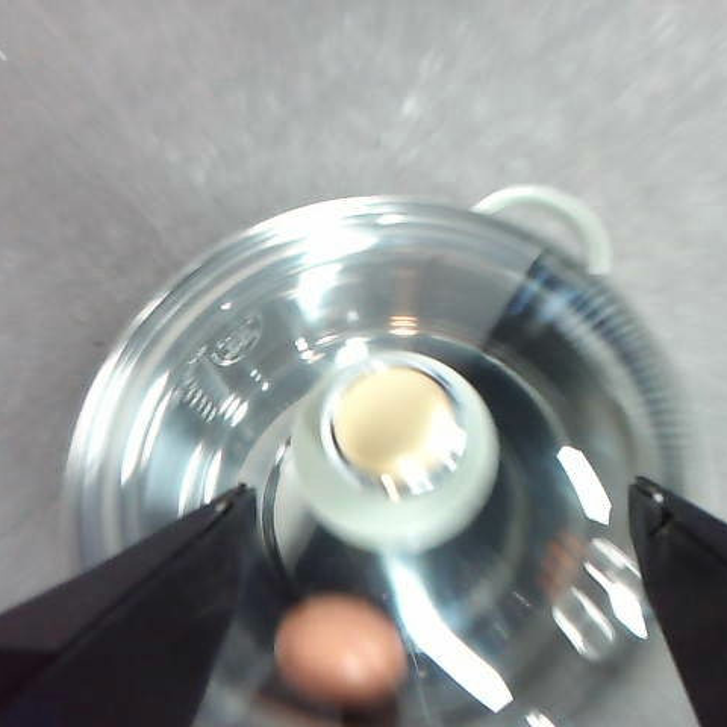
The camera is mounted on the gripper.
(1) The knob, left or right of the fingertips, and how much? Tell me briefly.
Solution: For the knob: 1.4 centimeters left.
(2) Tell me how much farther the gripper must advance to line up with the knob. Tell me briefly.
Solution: 7.7 centimeters from the fingertips.
